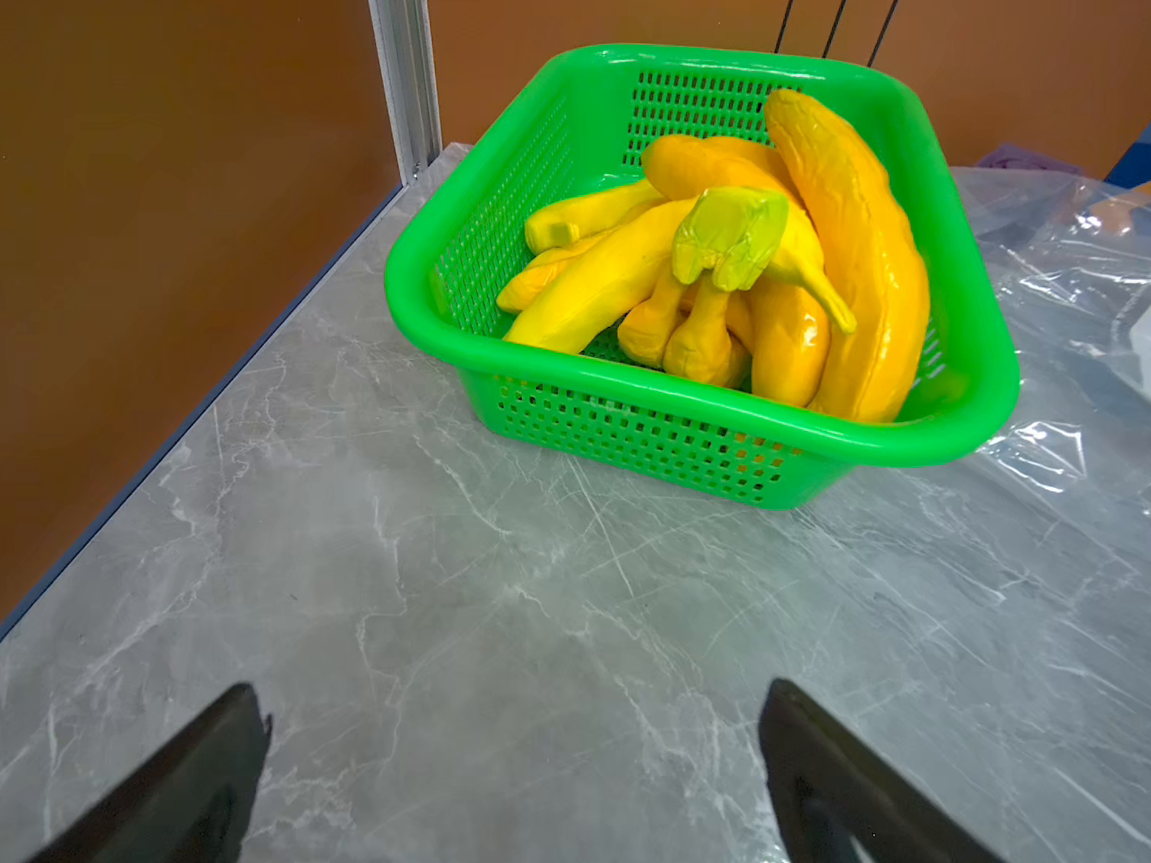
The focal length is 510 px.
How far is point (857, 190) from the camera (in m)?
0.208
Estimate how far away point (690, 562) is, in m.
0.251
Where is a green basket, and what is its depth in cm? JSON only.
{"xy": [721, 83], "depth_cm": 41.2}
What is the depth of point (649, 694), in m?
0.215
